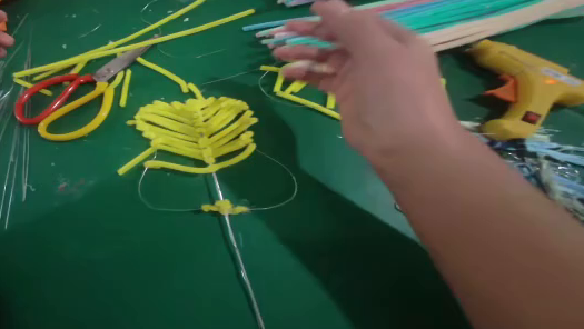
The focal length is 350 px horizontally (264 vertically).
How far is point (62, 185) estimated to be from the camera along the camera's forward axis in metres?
0.281

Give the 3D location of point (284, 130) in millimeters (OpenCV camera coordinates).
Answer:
(-8, -43, 350)

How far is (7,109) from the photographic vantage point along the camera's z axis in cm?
29.1

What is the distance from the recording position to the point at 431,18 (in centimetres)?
39.7

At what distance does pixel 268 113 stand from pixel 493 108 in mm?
198

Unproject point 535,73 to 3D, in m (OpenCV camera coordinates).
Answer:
(0.197, -0.112, 0.409)

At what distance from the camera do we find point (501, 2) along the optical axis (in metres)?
0.417

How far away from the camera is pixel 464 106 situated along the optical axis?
1.356ft

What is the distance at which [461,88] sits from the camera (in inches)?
16.45

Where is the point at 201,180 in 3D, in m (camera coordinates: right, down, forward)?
(-0.078, 0.020, 0.312)

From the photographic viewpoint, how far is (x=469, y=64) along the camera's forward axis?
17.02 inches

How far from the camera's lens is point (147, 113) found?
31.4cm

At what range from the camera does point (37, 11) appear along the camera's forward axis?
34.2 cm
